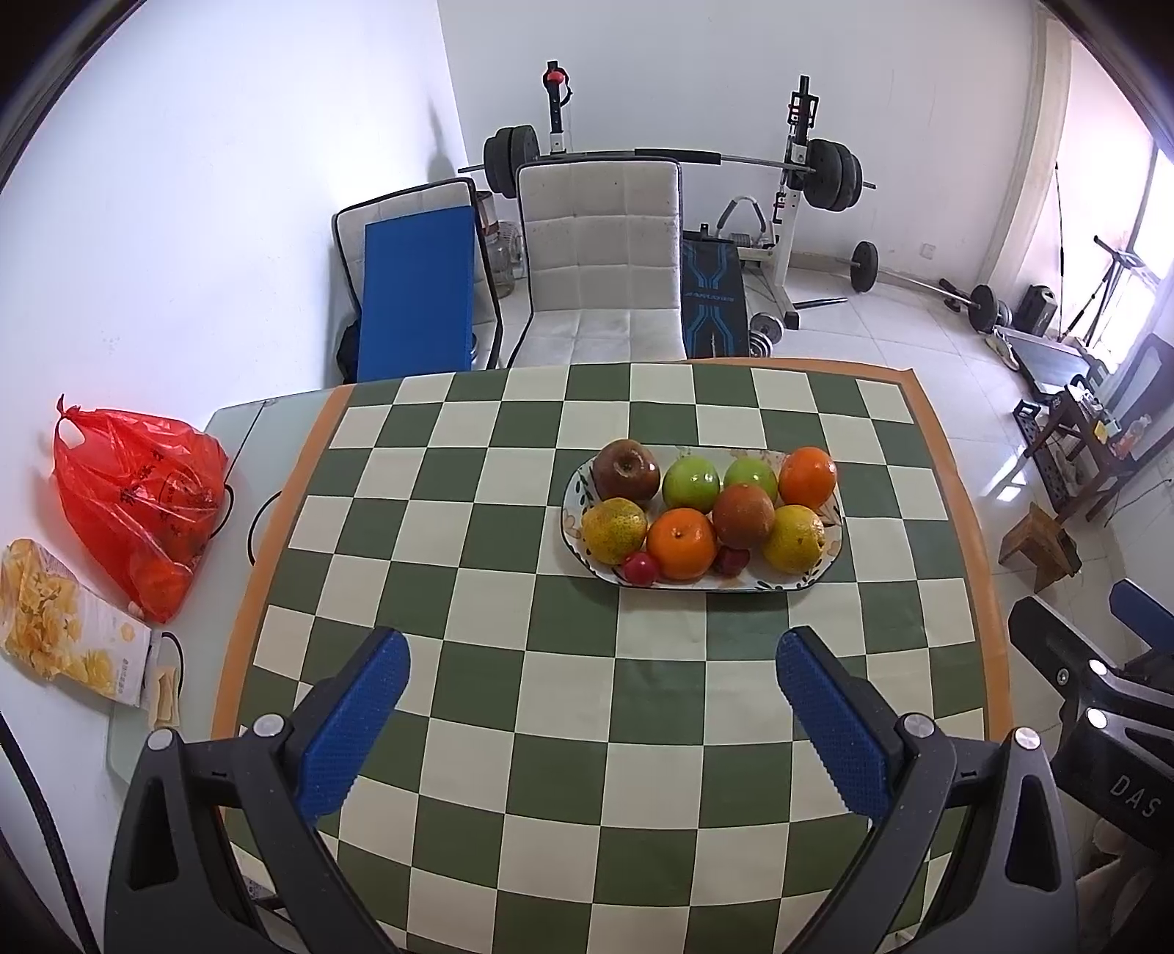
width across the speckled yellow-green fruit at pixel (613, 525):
2in.
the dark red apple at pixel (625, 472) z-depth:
16in.
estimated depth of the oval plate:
15in.
